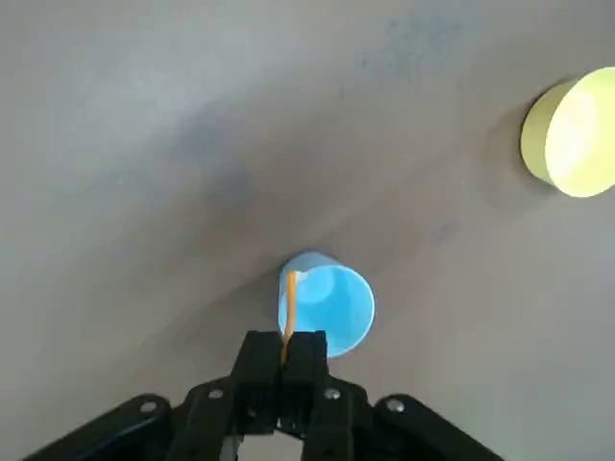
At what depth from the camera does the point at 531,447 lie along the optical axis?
0.55 m

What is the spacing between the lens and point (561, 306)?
47.0 cm

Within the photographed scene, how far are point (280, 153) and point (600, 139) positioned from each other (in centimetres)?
34.1

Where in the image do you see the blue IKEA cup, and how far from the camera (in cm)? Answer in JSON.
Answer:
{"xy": [327, 303], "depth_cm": 36.5}

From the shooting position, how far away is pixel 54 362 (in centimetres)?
32.9

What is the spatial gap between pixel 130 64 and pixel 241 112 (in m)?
0.09

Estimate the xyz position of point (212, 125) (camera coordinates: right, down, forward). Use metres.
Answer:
(-0.080, -0.089, 0.303)

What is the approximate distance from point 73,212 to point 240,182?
0.14m

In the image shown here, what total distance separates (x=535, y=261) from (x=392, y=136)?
0.24 meters

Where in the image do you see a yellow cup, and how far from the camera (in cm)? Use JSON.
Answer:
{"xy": [572, 133], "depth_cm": 39.1}

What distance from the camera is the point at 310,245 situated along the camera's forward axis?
0.36 m

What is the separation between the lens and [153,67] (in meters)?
0.28

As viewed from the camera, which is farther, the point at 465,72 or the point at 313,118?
the point at 465,72

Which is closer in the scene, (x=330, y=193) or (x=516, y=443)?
(x=330, y=193)

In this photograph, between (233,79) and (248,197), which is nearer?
(233,79)

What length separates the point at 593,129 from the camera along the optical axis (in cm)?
39.2

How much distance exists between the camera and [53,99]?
0.27 m

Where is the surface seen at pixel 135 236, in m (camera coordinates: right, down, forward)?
(-0.148, 0.002, 0.315)

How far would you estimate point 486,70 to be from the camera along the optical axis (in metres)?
0.35

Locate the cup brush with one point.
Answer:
(289,311)
